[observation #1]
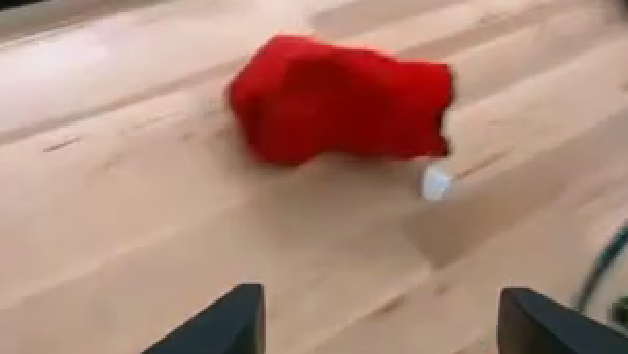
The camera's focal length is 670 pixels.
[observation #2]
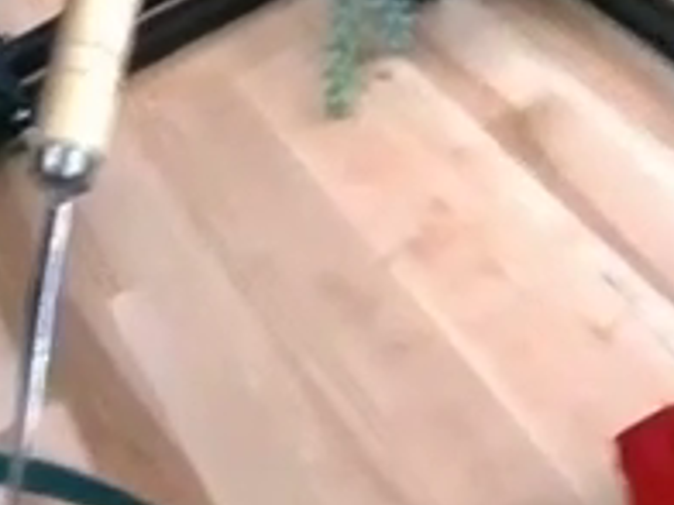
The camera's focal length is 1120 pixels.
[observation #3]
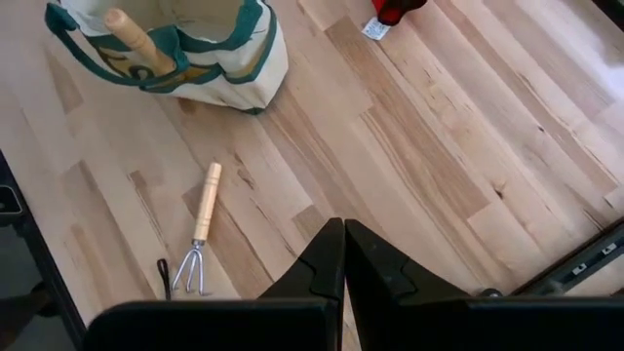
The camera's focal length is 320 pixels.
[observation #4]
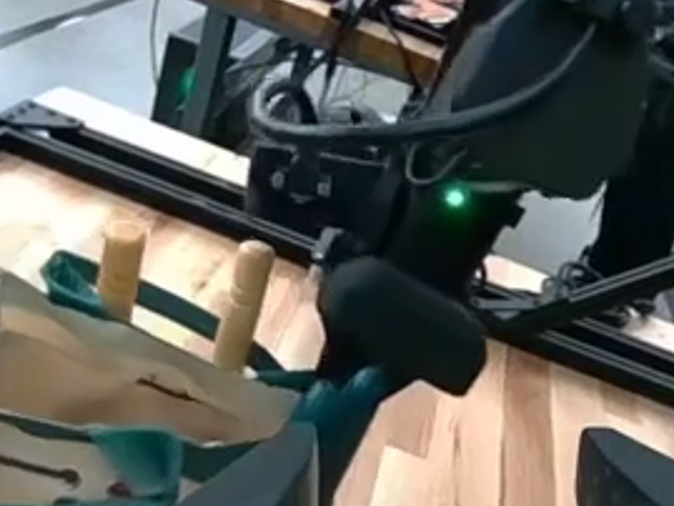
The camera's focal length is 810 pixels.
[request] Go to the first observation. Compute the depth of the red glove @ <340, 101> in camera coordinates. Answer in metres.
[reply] Maybe 0.379 m.
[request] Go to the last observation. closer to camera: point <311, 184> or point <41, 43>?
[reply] Point <311, 184> is the nearer one.
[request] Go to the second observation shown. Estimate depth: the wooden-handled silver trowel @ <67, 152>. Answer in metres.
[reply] Estimated at 0.242 m.
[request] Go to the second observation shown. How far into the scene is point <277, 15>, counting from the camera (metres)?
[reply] Its depth is about 0.742 m.
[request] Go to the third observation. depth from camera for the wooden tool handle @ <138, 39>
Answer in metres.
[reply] About 0.241 m from the camera.
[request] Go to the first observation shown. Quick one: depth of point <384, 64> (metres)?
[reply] 0.391 m or so.
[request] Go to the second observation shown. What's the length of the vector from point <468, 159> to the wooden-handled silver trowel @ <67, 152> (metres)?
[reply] It comes to 0.405 m.
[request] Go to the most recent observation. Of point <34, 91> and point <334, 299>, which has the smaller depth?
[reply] Closer: point <334, 299>
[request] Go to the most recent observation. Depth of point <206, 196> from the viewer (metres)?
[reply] 0.807 m or so.
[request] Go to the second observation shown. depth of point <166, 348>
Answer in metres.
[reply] About 0.578 m.
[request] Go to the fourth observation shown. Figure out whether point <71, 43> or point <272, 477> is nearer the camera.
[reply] That's point <272, 477>.
